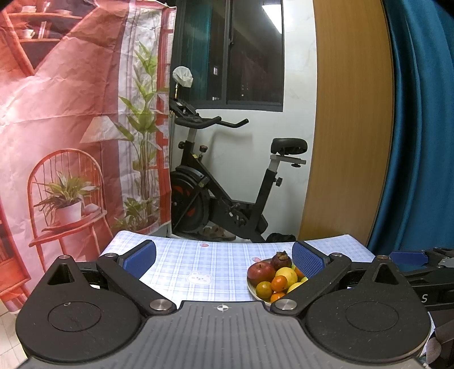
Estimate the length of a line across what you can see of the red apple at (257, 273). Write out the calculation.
True size ~ 6.8 cm
Edge pixels: (247, 276), (274, 269)
Size in pixels = sqrt((274 - 247)**2 + (276 - 269)**2) = 28 px
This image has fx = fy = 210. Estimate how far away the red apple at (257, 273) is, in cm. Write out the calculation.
Depth = focal length * true size / size in pixels = 210 * 6.8 / 28 = 51.0 cm
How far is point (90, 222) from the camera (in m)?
0.89
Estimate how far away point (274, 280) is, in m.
0.44
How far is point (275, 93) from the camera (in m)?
1.40
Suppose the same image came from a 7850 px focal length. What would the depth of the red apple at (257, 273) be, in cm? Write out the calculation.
Depth = focal length * true size / size in pixels = 7850 * 6.8 / 28 = 1906.4 cm
